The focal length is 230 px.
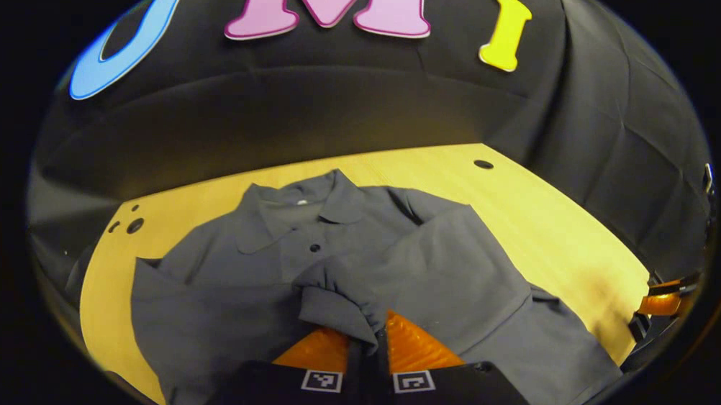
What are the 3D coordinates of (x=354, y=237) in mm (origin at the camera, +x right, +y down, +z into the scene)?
(-8, 52, 298)

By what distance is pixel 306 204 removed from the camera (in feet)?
1.19

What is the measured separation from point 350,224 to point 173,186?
0.45m

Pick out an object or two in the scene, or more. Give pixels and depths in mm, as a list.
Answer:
- black cloth back wall (342, 111): 414 mm

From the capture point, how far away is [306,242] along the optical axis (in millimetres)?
297

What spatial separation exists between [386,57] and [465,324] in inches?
18.73

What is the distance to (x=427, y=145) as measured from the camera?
22.01 inches

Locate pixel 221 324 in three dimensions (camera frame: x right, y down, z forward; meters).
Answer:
(-0.152, 0.147, 0.184)

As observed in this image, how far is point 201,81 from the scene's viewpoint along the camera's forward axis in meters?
0.27

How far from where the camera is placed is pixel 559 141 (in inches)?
18.36

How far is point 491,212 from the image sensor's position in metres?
0.36

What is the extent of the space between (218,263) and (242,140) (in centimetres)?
27.1

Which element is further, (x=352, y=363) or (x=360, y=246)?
(x=360, y=246)

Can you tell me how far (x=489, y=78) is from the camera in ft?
1.41

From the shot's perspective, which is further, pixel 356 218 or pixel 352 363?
pixel 356 218

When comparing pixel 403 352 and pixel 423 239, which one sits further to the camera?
pixel 423 239

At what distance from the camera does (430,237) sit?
0.977 feet

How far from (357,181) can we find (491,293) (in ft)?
1.02
